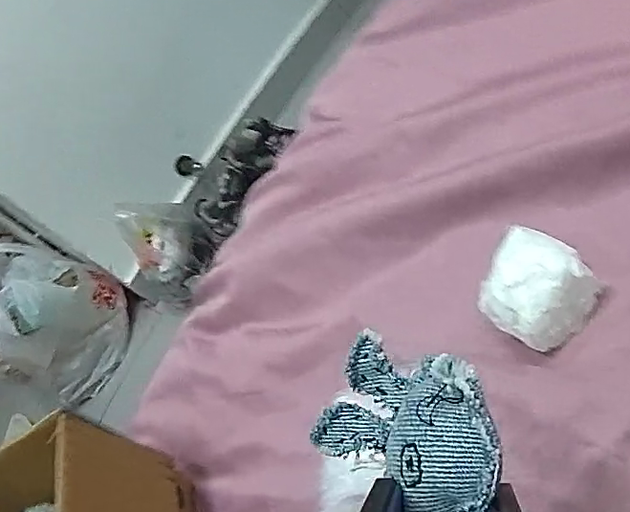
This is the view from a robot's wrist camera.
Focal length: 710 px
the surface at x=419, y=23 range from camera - 45.7 cm
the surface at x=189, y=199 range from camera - 138.9 cm
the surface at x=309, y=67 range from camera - 153.4 cm
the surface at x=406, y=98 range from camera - 41.9 cm
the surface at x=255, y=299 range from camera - 41.2 cm
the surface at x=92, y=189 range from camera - 132.8 cm
